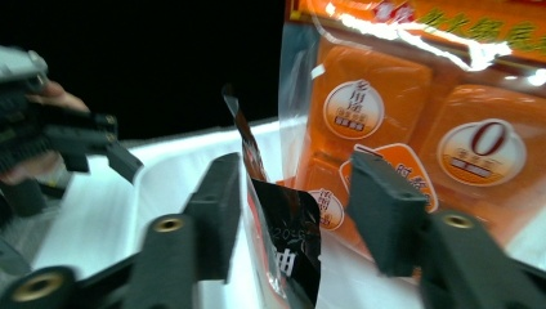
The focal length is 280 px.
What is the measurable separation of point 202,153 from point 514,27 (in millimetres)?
191

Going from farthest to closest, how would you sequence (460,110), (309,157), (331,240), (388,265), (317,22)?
(331,240)
(309,157)
(317,22)
(460,110)
(388,265)

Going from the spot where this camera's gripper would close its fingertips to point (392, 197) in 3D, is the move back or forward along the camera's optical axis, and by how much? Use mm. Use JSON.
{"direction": "back", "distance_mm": 40}

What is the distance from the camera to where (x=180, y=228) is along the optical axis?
0.066 meters

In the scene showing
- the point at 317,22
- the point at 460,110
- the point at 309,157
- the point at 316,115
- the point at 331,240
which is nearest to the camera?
the point at 460,110

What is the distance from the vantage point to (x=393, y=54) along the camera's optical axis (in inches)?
5.76

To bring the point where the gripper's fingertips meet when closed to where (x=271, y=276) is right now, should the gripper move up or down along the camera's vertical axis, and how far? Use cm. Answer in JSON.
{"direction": "down", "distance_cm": 4.2}

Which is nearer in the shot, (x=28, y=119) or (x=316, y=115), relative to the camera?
(x=316, y=115)

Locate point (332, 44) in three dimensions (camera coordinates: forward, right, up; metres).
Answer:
(0.160, 0.035, 0.063)

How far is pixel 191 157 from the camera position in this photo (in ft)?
0.695

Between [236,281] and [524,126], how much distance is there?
0.684 feet

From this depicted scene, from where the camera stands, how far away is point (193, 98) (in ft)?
2.984

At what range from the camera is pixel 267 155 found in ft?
0.739

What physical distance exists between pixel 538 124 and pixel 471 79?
34 millimetres

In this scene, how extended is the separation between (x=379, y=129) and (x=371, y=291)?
0.125 m

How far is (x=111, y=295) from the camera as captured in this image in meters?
0.061

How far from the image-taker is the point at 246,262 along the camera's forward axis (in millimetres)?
235

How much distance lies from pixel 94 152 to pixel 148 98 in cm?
67.6

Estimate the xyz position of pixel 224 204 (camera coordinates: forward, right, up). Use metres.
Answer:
(0.075, -0.013, -0.013)

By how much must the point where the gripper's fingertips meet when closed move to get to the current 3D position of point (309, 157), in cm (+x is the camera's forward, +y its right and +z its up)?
(9.1, 1.8, 0.4)

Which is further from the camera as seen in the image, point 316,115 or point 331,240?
point 331,240

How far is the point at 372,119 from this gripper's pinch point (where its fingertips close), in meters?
0.077

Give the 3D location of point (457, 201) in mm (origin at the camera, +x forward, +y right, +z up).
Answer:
(158, 105, -27)

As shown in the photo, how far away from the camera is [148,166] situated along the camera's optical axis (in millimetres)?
198

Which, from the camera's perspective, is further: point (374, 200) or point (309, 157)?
point (309, 157)

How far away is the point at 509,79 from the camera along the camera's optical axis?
0.126 m

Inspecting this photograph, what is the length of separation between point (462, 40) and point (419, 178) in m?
0.075
